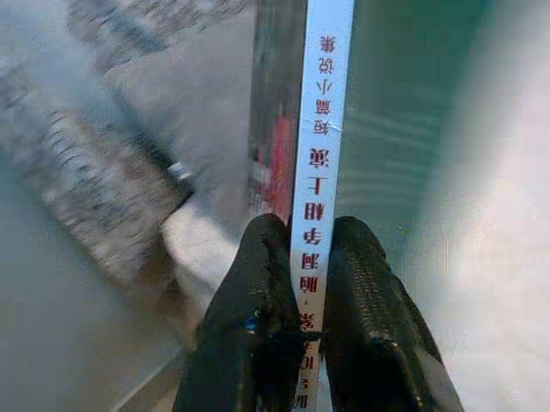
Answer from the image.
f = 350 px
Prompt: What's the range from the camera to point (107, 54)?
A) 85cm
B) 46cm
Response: B) 46cm

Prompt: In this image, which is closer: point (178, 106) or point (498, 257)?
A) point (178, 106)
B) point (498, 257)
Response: B) point (498, 257)

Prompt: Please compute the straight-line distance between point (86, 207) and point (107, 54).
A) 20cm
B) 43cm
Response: A) 20cm

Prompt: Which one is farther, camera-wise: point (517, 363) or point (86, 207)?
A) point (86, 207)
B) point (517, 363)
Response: A) point (86, 207)

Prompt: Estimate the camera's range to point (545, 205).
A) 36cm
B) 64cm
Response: A) 36cm

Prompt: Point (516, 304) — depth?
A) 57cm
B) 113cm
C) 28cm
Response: C) 28cm

